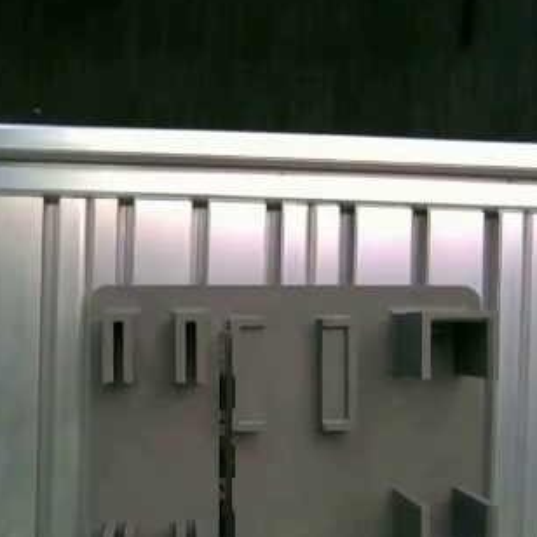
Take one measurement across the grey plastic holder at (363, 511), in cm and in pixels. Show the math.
True span ≈ 20.9 cm
Edge pixels: (91, 487), (485, 487)
Apparent span = 485 - 91 = 394 px
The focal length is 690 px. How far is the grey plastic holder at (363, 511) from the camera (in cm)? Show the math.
Distance from the camera = focal length · true span / apparent span = 690 · 20.9 / 394 = 36.6 cm
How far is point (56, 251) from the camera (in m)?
0.367
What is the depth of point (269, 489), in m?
0.364
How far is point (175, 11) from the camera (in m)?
1.171
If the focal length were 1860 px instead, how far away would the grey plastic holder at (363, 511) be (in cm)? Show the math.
Distance from the camera = focal length · true span / apparent span = 1860 · 20.9 / 394 = 98.7 cm
